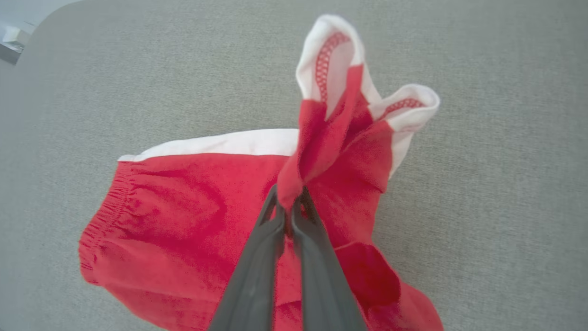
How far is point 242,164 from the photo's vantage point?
17.8 centimetres

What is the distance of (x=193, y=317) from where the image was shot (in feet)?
0.486

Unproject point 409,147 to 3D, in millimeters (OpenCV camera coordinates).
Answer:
(81, -12, 162)

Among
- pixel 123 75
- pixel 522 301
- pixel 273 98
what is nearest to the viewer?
pixel 522 301

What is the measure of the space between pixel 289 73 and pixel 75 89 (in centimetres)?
27.0

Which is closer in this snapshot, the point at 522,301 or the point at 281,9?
the point at 522,301

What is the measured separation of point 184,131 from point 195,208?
0.079m

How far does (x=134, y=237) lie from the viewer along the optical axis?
0.539 ft

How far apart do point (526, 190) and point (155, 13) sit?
1.257 feet

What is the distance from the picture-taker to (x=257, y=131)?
7.42 inches

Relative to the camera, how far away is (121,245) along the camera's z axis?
0.501ft

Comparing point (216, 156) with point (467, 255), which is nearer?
point (467, 255)

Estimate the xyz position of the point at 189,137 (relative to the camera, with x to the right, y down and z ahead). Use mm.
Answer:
(-94, -25, 211)

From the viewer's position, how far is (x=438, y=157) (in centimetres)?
15.5

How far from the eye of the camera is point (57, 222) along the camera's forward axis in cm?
23.7

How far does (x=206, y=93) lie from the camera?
0.218 metres

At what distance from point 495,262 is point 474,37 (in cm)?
16.2

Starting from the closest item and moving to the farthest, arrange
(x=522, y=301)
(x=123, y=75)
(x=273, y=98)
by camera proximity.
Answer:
(x=522, y=301)
(x=273, y=98)
(x=123, y=75)

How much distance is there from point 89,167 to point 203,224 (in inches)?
6.40

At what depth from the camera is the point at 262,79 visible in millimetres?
207

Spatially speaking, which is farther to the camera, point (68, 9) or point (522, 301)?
point (68, 9)

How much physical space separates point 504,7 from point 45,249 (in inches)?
19.40

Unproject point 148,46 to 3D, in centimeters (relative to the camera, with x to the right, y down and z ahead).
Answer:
(-15.6, -12.8, 25.6)
